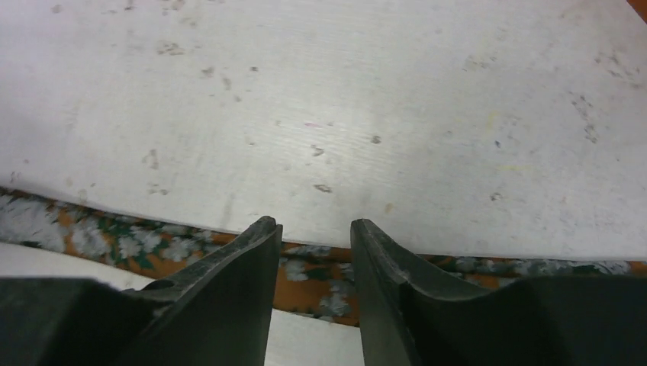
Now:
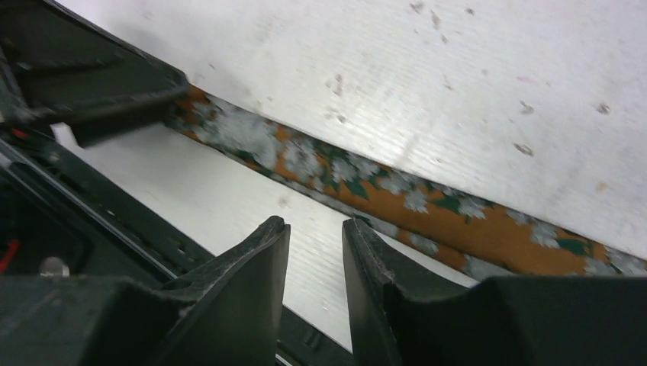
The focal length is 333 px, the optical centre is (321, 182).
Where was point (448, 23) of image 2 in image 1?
[238, 83]
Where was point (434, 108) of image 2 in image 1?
[242, 165]
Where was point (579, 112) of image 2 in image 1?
[359, 146]
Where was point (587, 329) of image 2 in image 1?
on the gripper
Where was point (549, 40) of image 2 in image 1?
[323, 86]
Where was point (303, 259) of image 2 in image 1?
hidden
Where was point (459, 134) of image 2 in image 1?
[268, 185]
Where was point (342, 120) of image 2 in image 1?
[165, 194]
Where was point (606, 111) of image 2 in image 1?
[378, 141]
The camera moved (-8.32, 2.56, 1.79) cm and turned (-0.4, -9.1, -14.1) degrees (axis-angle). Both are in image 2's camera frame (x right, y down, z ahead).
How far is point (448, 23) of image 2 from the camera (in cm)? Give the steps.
In image 1: (238, 83)
Lens distortion: small
With the camera's turn undone = (238, 83) rotated by (0.4, 9.1, 14.1) degrees = (318, 72)
Disparity in x = 318 - 448 = -130 px
Pixels from centre = 318 - 321 = -3 px
Depth = (focal length * move right - pixels from centre * move ahead) / disparity = (333 * (-8.32) - (-3) * 1.79) / (-130) = (-2770.56 - (-5.37)) / (-130) = -2765.19 / (-130) = 21.3 cm
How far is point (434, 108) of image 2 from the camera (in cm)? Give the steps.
In image 1: (242, 165)
Lens distortion: small
With the camera's turn undone = (242, 165) rotated by (0.4, 9.1, 14.1) degrees = (302, 151)
Disparity in x = 302 - 434 = -132 px
Pixels from centre = 302 - 321 = -19 px
Depth = (focal length * move right - pixels from centre * move ahead) / disparity = (333 * (-8.32) - (-19) * 1.79) / (-132) = (-2770.56 - (-34.01)) / (-132) = -2736.55 / (-132) = 20.7 cm
